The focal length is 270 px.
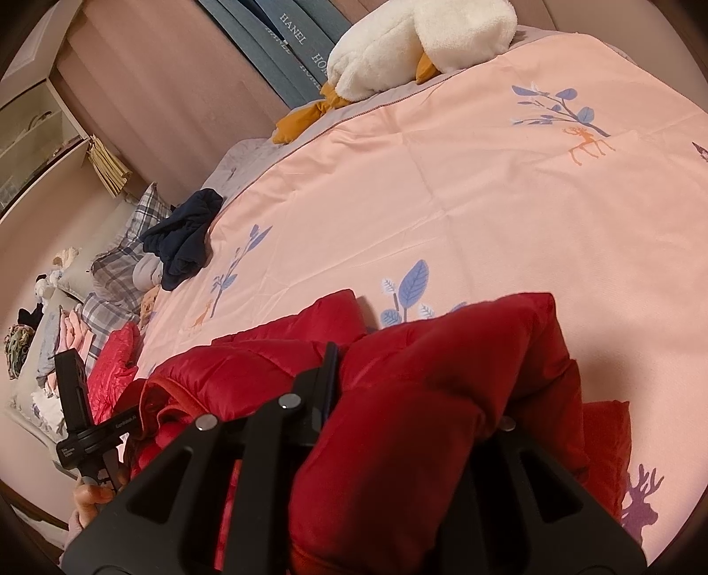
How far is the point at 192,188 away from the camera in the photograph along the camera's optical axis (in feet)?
4.388

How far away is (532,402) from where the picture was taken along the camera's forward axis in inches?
3.36

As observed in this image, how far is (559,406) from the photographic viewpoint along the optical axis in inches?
3.10

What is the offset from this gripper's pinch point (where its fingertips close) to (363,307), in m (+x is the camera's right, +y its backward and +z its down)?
(0.007, -0.098, -0.015)

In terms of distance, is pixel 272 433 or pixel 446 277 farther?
pixel 446 277

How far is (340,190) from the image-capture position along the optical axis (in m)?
0.406

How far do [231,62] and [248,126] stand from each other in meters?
0.357

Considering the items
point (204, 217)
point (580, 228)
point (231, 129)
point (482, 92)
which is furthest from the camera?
point (231, 129)

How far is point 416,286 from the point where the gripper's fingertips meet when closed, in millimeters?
97

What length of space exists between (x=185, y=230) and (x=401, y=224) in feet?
2.015

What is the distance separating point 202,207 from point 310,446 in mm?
725

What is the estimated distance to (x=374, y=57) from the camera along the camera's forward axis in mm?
436

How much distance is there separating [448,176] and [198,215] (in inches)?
24.68

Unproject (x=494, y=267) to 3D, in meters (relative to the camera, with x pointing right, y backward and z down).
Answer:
(0.099, -0.174, -0.010)

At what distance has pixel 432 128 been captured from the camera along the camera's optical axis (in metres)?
0.364

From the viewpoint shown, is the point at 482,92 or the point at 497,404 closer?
the point at 497,404

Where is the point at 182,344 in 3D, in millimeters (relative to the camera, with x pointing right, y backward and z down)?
(-322, -426, 117)

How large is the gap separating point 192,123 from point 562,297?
1566mm

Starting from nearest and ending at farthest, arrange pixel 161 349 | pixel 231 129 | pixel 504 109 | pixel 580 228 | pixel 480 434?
pixel 480 434 → pixel 580 228 → pixel 504 109 → pixel 161 349 → pixel 231 129

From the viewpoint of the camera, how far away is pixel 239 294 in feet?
1.289

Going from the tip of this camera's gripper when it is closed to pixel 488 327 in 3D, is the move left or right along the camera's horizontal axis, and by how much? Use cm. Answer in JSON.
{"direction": "right", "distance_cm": 4.0}

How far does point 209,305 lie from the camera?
0.448m

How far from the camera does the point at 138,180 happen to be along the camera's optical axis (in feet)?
4.061

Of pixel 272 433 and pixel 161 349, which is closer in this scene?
pixel 272 433

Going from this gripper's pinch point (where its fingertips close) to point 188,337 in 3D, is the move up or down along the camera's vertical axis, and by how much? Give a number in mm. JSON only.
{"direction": "down", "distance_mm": 67}

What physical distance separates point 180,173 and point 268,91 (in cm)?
72.6

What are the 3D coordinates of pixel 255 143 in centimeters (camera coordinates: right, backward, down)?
(-48.8, -116.0, -68.2)
